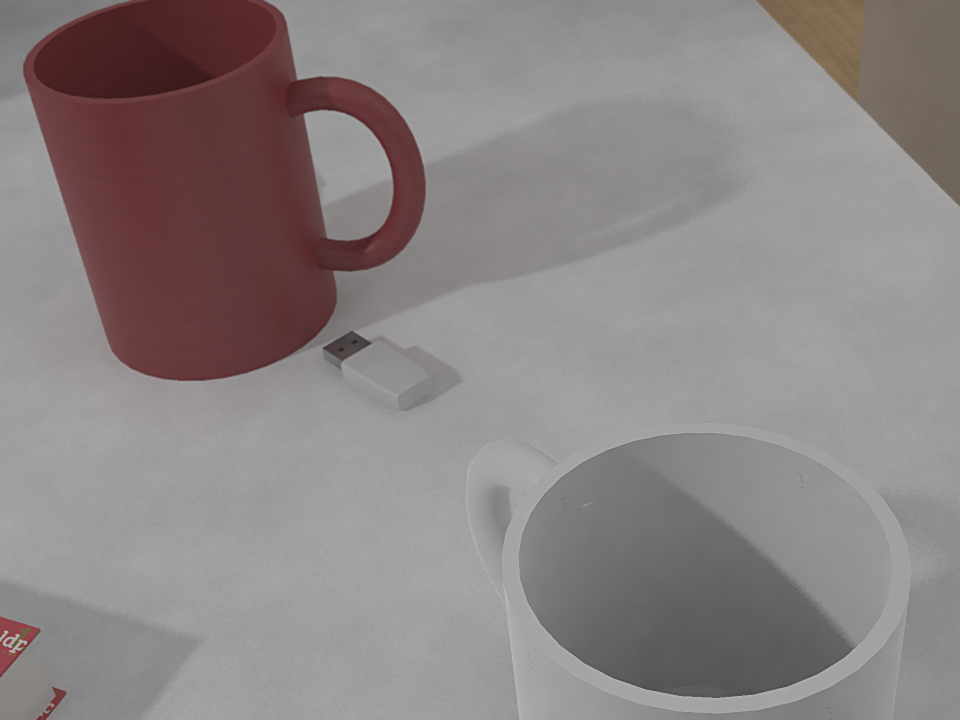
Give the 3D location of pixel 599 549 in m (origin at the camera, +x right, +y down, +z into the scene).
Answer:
(0.024, 0.038, 0.277)

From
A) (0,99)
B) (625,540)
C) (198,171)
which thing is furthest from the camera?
(0,99)

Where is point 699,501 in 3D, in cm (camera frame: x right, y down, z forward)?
(4.4, 2.8, 27.6)

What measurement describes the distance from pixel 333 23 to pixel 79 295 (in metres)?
0.225

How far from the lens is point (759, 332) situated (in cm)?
41.9

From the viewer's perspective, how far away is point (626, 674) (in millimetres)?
303

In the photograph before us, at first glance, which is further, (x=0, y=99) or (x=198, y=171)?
(x=0, y=99)

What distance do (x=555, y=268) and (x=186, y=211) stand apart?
0.419 feet

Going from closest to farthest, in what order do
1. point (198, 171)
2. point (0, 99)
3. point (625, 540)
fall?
point (625, 540) → point (198, 171) → point (0, 99)

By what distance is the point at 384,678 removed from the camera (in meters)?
0.325

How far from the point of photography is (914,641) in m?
0.319

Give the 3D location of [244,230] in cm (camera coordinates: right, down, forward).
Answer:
(-6.8, -3.8, 40.1)

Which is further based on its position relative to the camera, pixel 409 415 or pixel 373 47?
pixel 373 47

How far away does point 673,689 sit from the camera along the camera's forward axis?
0.309 m

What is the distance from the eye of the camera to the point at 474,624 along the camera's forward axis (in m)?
0.336

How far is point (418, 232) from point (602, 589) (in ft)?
0.739

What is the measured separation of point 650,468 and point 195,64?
0.242 meters

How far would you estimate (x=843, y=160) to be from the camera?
0.496 m

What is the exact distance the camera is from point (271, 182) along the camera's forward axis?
0.401m

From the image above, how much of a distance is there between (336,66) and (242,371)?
0.219 meters

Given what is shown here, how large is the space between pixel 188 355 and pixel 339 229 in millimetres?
92

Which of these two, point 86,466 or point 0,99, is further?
point 0,99

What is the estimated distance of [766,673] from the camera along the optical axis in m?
0.299
